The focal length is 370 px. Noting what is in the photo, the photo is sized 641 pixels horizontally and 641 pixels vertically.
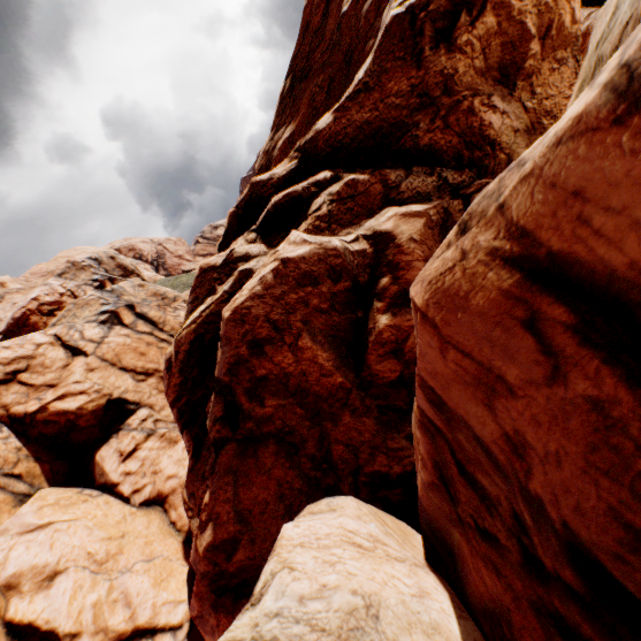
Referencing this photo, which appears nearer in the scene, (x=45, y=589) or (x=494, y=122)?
(x=494, y=122)

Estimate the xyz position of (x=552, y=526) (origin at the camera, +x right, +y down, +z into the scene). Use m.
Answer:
(2.04, 1.81, 3.44)

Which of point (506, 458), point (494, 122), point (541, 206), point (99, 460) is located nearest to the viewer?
point (541, 206)

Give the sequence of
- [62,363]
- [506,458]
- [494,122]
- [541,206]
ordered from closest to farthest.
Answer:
[541,206] < [506,458] < [494,122] < [62,363]

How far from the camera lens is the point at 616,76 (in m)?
3.00

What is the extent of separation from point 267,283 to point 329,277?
1.37 m

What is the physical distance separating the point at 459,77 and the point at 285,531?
1192cm

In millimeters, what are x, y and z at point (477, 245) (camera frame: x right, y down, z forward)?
(1692, -820, 4071)

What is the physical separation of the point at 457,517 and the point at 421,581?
948 mm

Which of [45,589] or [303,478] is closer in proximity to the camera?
[303,478]

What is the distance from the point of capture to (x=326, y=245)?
811 centimetres

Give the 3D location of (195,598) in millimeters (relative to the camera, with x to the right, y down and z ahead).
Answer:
(-3039, 6685, 8987)

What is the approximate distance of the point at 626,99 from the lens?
292cm

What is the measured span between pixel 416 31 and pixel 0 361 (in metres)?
27.8

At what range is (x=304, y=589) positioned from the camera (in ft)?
13.4

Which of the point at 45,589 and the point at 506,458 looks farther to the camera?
the point at 45,589

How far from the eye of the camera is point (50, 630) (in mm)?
12903

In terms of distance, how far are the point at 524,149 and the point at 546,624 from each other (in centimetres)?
1208

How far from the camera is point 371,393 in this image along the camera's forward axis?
26.1ft

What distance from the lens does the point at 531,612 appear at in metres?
3.73

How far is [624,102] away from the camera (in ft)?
9.63

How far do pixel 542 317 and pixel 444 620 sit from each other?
351 centimetres

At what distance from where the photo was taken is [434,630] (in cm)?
412
